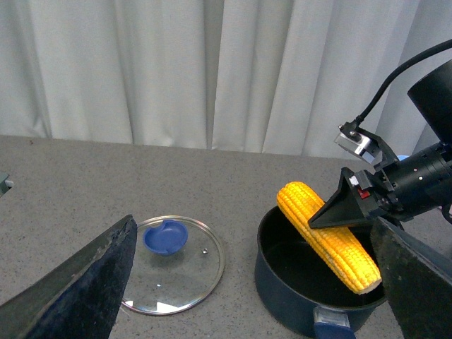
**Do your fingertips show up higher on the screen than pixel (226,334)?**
Yes

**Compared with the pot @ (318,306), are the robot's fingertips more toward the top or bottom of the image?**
Top

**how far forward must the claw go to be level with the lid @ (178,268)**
21cm

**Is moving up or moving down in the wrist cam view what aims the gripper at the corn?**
Down

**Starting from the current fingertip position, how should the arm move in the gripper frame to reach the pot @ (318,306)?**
Right 9cm, then down 20cm, then forward 11cm

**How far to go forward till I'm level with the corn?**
14cm

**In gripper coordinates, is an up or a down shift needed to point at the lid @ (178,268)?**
Down

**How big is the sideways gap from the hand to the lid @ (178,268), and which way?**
Left 8cm

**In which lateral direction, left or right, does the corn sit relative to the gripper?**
Right

